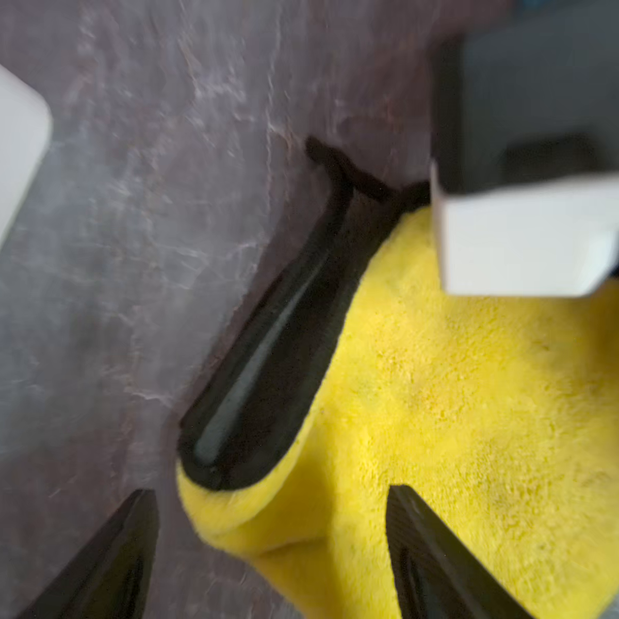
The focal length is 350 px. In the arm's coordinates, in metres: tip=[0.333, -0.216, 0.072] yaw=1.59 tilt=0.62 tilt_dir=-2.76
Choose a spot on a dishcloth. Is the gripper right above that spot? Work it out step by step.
Dishcloth: pixel (477, 407)
Spot straight below the gripper: (296, 459)
Error right in the image: about 0.065 m
Error up in the image: about 0.018 m
Image right, in the arm's axes = (cos(yaw), sin(yaw)) = (cos(1.59), sin(1.59)) = (-0.019, 1.000)
Image up, in the arm's axes = (-sin(yaw), cos(yaw)) = (-1.000, -0.019)
Move = error right * image right + error up * image up = 0.065 * (-0.019, 1.000) + 0.018 * (-1.000, -0.019) = (-0.019, 0.065) m
New position = tip + move = (0.333, -0.216) + (-0.019, 0.065) = (0.314, -0.151) m
Distance to move = sqrt((-0.019)^2 + 0.065^2) = 0.068 m
Lined up (within 0.02 m)? 0.068 >= 0.02, so no
